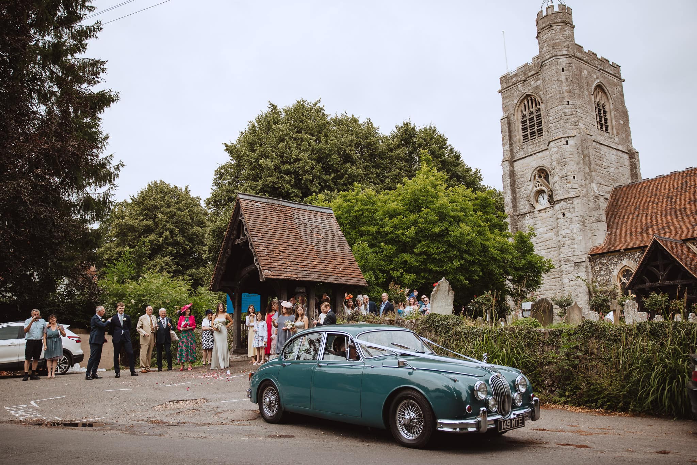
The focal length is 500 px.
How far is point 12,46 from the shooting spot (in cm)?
1725

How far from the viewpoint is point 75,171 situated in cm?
1969

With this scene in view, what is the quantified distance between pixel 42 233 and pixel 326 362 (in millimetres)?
14237

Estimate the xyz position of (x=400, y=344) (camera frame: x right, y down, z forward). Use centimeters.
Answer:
(76, 165, 741)

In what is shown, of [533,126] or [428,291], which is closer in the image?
[428,291]

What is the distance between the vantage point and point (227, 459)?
549 centimetres

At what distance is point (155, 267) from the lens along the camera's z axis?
126 feet

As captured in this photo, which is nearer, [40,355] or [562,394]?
[562,394]

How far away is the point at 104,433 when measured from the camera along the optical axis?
7277mm

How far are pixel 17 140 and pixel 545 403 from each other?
17.2 metres

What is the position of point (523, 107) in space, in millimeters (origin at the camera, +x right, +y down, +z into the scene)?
(14938, -10647, 43031)

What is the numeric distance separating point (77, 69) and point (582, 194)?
107ft

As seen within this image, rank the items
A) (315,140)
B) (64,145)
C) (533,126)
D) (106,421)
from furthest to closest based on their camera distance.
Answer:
(533,126) → (315,140) → (64,145) → (106,421)

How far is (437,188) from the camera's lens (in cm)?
2841

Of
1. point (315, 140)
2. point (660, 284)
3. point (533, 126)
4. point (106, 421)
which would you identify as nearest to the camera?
point (106, 421)

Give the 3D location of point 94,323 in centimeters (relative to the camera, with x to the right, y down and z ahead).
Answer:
(-704, 250, 1393)

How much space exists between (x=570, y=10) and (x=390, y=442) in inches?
1686

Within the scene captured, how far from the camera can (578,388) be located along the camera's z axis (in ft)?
30.3

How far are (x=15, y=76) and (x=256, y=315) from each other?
41.4 feet

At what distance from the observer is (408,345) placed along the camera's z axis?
746 centimetres

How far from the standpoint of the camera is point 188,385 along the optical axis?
41.3ft

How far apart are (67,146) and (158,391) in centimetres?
1078

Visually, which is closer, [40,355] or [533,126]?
[40,355]
